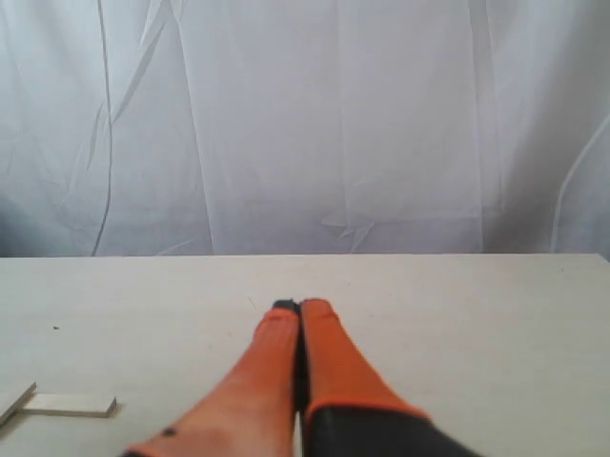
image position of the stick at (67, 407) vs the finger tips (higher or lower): Lower
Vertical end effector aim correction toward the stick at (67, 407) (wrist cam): Down
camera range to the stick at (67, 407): 43.7 cm
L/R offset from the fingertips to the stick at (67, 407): Left by 21.4 cm
